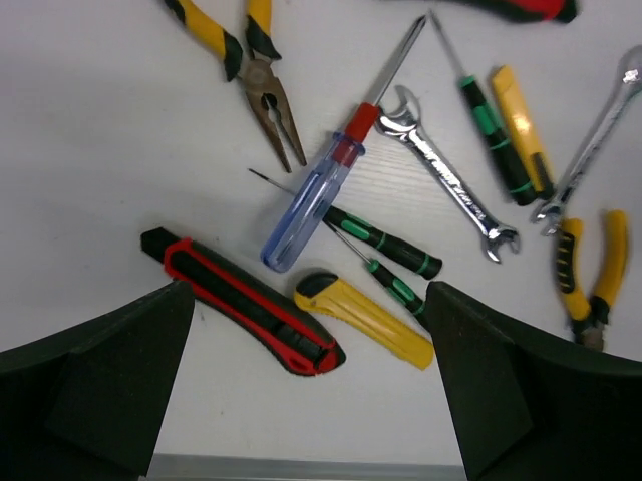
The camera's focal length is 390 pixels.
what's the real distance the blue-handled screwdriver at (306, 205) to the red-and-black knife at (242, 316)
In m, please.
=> 0.084 m
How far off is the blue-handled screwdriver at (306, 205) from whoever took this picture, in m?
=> 0.244 m
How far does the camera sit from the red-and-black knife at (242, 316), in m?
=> 0.257 m
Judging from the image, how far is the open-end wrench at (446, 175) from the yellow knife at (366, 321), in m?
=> 0.116 m
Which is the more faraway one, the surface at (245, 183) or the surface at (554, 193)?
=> the surface at (554, 193)
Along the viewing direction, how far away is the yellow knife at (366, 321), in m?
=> 0.277 m
